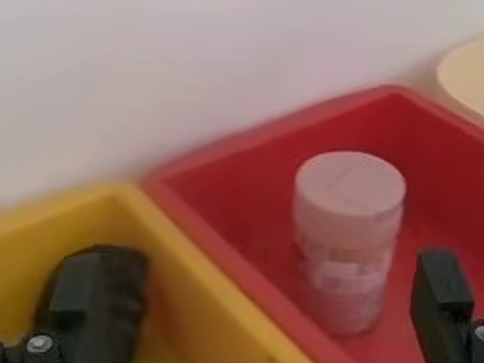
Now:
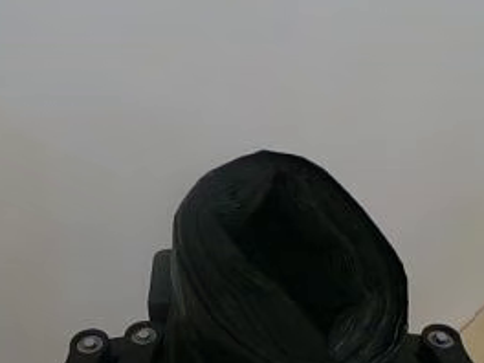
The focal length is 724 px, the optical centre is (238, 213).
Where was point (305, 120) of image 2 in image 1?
out of view
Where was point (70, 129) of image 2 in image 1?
out of view
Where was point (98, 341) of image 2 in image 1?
on the gripper
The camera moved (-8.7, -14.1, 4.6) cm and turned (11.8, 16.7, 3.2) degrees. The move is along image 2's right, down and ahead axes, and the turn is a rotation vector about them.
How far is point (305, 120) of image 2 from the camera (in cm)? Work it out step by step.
Same point in image 1: out of view, so can't triangulate
Depth by eye ≈ 29.8 cm
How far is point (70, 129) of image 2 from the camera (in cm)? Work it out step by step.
Same point in image 1: out of view, so can't triangulate
Depth by eye ≈ 19.9 cm
